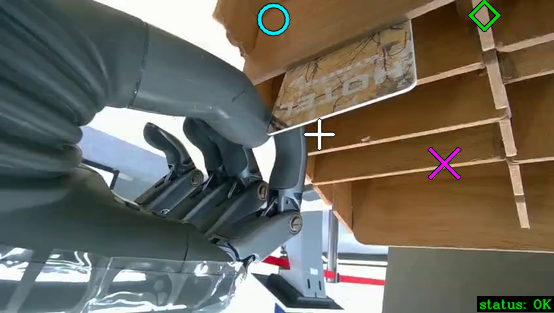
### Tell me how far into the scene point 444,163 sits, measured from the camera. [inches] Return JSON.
{"result_in": 5.3}

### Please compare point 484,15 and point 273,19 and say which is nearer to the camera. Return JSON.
{"result": "point 484,15"}

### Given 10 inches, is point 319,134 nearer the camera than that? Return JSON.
{"result": true}

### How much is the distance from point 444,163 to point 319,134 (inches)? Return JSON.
{"result_in": 2.5}

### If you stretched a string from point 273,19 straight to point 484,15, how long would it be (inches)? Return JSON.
{"result_in": 3.9}

